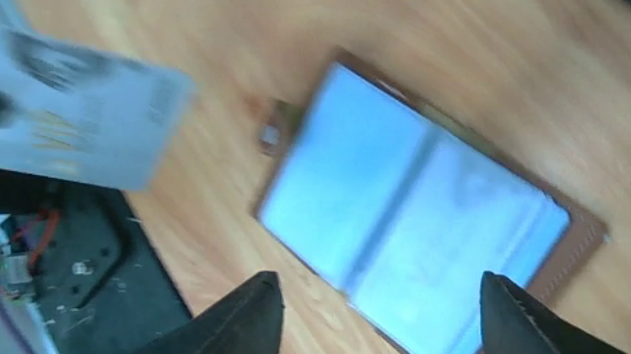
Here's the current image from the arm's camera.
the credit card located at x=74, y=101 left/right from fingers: 79 millimeters left
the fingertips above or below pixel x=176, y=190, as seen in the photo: below
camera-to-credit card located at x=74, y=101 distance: 159 millimeters
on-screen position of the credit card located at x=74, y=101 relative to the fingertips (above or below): above
